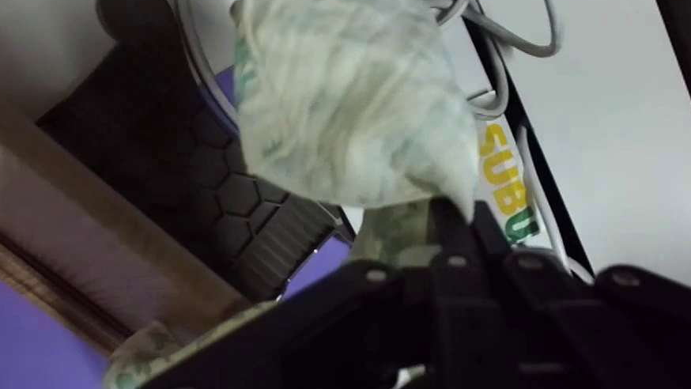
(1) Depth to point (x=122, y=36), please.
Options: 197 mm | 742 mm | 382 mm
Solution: 382 mm
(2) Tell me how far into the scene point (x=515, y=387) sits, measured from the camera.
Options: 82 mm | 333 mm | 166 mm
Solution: 82 mm
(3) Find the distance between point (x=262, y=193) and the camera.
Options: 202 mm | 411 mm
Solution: 411 mm
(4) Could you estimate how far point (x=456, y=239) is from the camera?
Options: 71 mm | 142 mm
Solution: 142 mm
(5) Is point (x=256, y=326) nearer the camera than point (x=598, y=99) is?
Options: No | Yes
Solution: Yes
